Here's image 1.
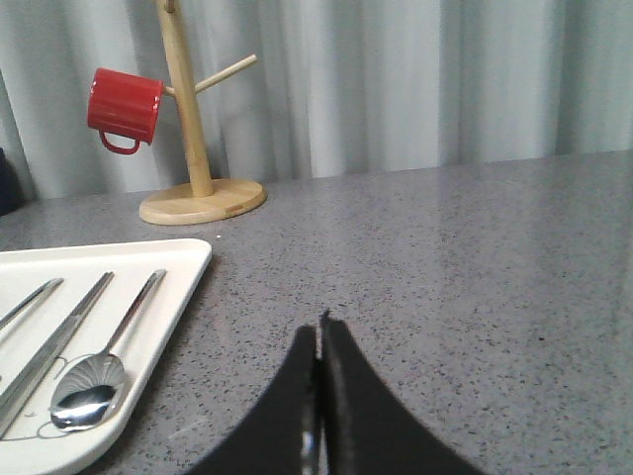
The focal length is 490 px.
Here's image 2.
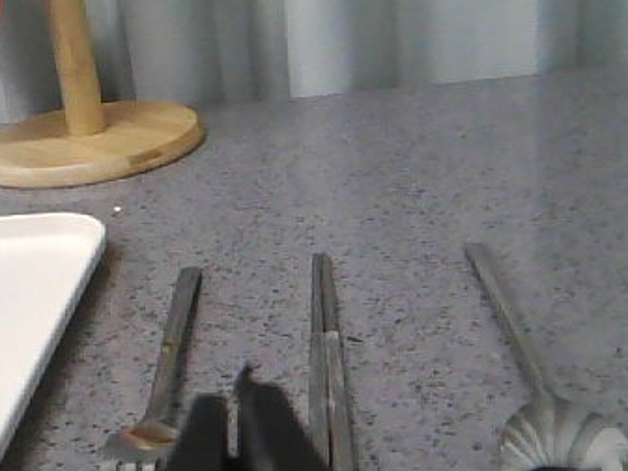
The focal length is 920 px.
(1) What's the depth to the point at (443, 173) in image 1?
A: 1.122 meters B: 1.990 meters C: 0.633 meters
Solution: C
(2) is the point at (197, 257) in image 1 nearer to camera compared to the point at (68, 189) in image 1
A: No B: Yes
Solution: B
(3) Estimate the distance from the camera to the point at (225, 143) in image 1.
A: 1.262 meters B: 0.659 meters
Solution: B
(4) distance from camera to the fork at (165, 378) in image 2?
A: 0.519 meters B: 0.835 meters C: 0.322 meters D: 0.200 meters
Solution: C
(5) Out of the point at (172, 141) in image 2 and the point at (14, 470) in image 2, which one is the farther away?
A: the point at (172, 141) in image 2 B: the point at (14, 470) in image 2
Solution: A
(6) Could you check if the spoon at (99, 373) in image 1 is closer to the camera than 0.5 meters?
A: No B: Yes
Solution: B
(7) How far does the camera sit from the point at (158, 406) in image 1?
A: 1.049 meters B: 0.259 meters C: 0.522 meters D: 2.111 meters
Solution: B
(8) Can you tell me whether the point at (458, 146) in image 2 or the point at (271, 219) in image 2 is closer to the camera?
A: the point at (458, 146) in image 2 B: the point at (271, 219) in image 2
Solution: B
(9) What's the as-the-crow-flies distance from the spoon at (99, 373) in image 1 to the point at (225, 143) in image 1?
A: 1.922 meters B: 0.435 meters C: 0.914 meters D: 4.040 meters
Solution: B
